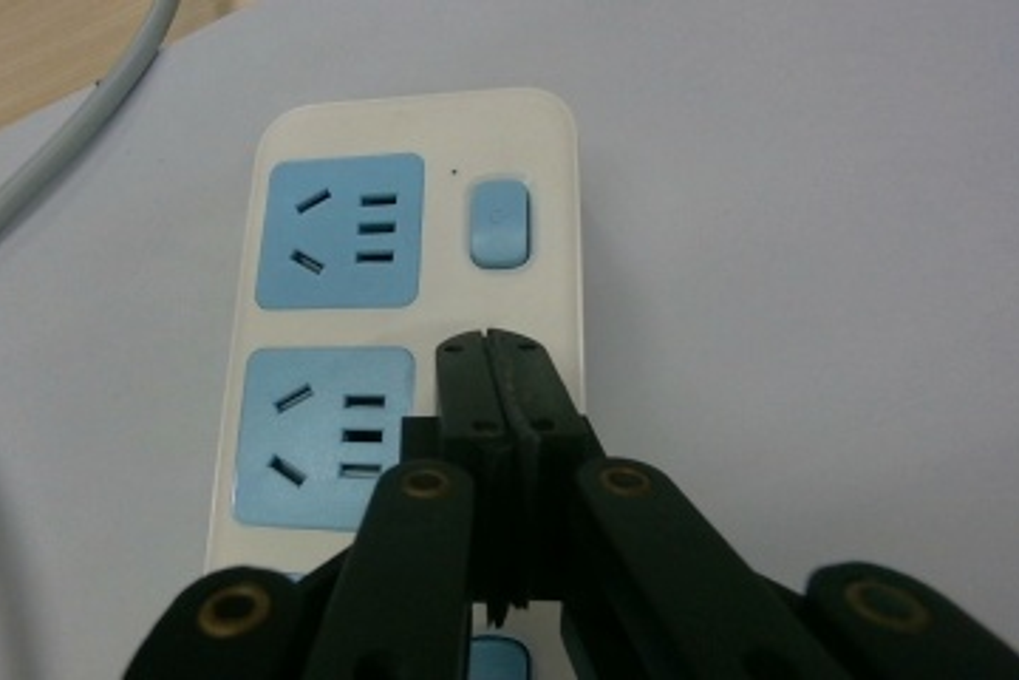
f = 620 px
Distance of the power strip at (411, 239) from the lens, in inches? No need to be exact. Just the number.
5

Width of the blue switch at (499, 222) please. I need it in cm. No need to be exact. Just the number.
1

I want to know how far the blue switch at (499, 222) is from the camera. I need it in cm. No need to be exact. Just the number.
12

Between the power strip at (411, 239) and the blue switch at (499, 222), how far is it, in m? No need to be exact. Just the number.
0.02

